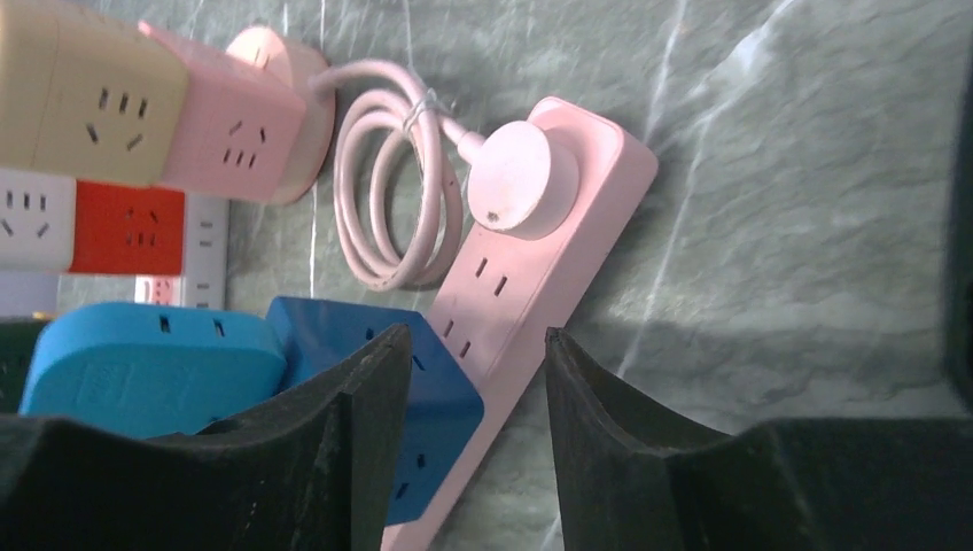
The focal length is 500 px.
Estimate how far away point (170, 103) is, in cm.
19.8
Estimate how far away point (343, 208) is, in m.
0.24
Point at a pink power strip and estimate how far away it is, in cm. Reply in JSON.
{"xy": [515, 286], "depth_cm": 16.9}
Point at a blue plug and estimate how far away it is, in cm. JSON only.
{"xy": [326, 327], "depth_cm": 15.6}
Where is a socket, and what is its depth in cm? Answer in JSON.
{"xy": [130, 218], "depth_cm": 29.7}
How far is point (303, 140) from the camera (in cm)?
26.4
